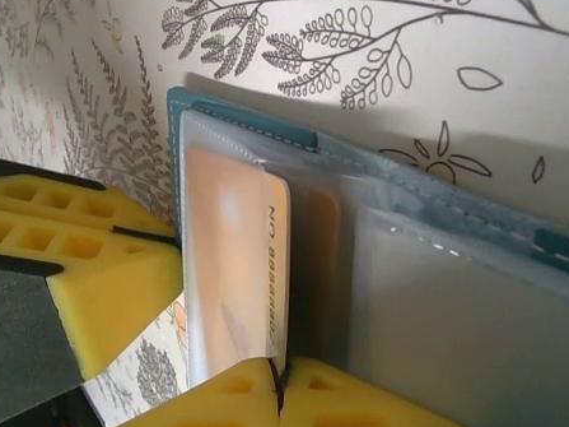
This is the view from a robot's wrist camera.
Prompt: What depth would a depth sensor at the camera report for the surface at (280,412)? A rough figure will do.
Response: 7 centimeters.

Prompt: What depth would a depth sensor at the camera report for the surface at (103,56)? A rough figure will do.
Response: 18 centimeters.

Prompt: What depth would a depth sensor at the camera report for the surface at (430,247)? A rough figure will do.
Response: 7 centimeters.

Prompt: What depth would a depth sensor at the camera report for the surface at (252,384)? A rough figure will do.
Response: 8 centimeters.

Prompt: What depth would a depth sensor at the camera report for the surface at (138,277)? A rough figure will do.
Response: 14 centimeters.

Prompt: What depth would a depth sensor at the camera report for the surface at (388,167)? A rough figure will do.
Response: 8 centimeters.

